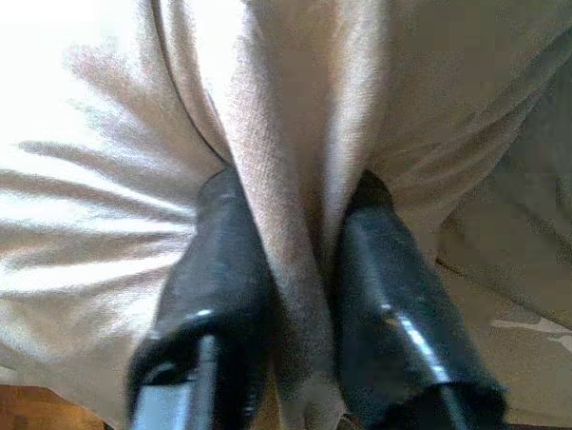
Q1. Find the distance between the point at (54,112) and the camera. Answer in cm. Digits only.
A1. 8.8

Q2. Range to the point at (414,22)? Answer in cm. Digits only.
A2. 6.9

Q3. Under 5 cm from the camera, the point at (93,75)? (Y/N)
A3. N

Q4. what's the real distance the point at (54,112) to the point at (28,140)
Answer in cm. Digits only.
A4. 0.9

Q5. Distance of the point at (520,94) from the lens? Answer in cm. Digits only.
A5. 10.4

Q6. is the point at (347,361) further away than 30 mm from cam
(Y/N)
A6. Y

